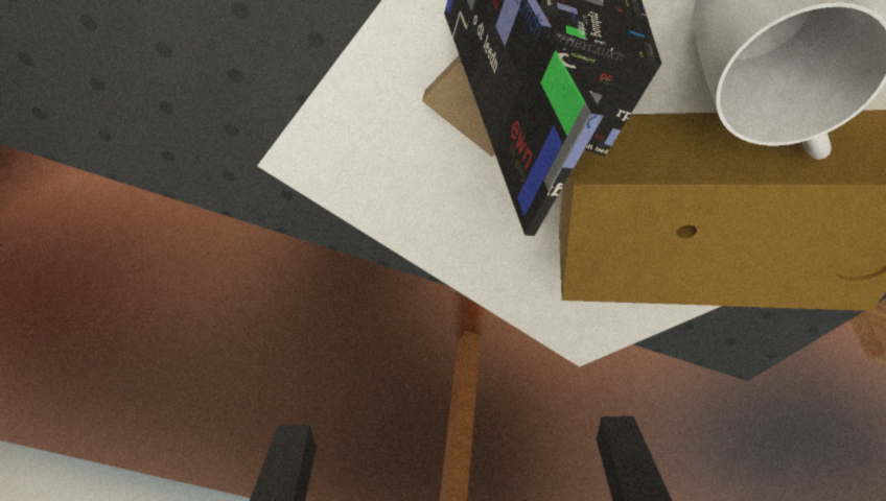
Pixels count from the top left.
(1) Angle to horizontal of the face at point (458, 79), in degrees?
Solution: 0
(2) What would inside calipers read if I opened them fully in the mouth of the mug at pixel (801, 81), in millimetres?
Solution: 70
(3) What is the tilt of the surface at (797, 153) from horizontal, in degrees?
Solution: 90
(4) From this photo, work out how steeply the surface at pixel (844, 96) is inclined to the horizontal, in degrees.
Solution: 88
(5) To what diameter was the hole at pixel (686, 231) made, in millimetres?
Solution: 12
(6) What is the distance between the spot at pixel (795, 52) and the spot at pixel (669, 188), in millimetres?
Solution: 103
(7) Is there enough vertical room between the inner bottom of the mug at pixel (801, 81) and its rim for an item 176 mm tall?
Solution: no
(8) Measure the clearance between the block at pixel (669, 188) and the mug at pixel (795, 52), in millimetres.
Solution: 6
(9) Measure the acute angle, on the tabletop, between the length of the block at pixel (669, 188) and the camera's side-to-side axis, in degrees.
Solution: 5
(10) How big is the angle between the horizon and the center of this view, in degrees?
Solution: 43
